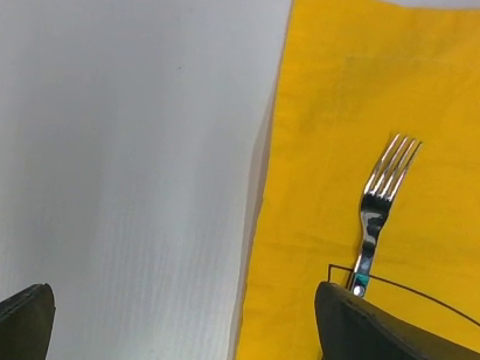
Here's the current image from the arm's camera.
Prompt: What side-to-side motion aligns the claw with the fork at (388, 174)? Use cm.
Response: right by 14.6 centimeters

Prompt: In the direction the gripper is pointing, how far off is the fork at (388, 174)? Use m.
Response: 0.163 meters

